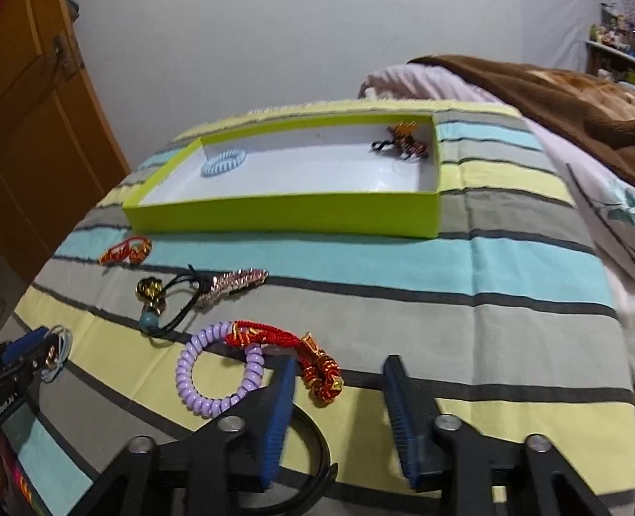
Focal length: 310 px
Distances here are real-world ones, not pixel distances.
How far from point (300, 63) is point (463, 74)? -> 86.5 centimetres.
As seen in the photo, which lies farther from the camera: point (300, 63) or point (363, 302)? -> Point (300, 63).
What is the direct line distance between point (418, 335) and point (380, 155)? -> 19.2 centimetres.
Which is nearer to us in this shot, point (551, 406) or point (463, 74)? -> Point (551, 406).
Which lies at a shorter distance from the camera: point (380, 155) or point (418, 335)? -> Point (418, 335).
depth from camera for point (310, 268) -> 19.0 centimetres.
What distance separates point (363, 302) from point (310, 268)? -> 4.3 centimetres.
